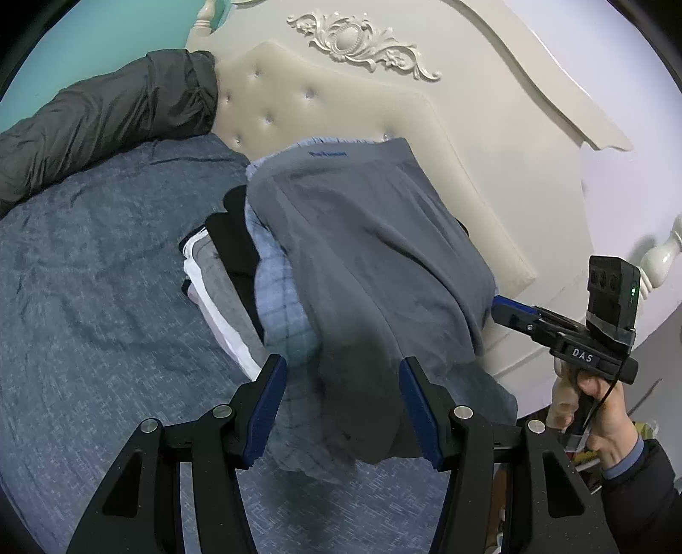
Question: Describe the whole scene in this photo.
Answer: A pile of folded clothes in grey, black, white and blue check lies on a bed, near an ornate headboard. Black gripper fingers with blue inner pads reach in from the bottom edge. At the right, a person's hand holds a black gripper-like device with a blue tip against the clothes.

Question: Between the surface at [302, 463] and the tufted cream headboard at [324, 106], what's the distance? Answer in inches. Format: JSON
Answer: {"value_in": 21.3}

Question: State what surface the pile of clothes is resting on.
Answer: A bed with a dark blue-grey cover

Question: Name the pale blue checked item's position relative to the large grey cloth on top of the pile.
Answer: Under the grey cloth

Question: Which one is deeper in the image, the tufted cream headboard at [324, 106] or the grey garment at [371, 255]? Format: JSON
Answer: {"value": "tufted cream headboard"}

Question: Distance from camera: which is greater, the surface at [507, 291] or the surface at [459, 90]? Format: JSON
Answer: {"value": "surface at [507, 291]"}

